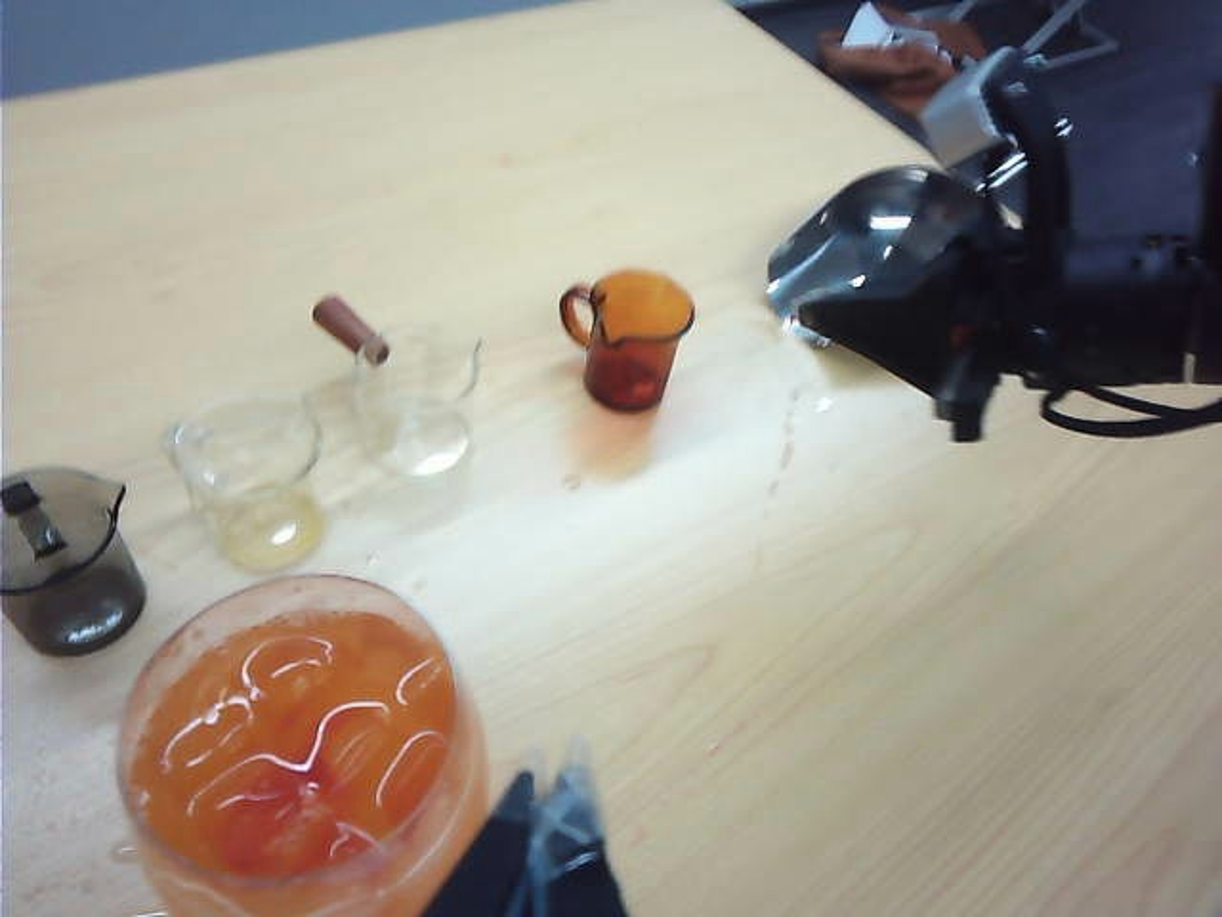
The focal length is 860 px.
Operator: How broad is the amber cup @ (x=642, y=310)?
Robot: 6.2 cm
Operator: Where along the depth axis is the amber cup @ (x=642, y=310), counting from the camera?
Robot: 48.7 cm
